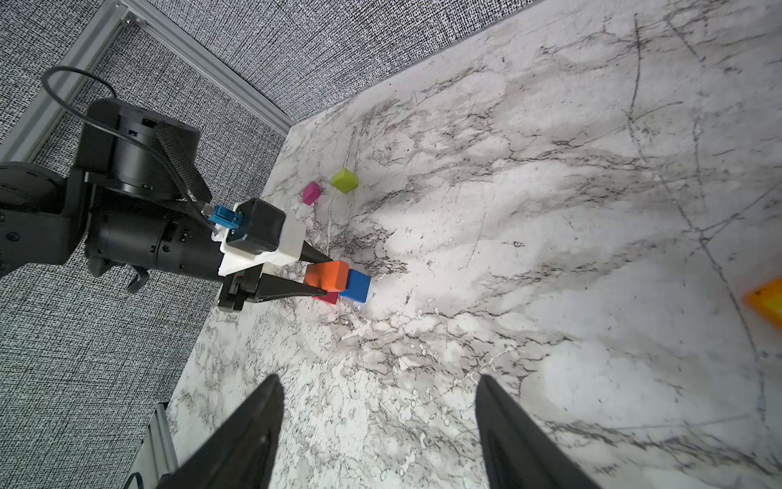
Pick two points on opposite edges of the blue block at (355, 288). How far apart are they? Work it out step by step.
Physical size ~ 3.1 cm
Edge pixels: (351, 300), (361, 273)
Size in pixels = sqrt((361 - 351)**2 + (300 - 273)**2) = 29 px
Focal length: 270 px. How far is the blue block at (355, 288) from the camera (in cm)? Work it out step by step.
Distance from the camera = focal length * physical size / size in pixels = 270 * 3.1 / 29 = 28.9 cm
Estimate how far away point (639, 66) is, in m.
0.217
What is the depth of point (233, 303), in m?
0.252
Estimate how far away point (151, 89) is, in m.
0.615
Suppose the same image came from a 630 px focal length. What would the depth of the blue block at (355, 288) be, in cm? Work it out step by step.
Distance from the camera = focal length * physical size / size in pixels = 630 * 3.1 / 29 = 67.3 cm
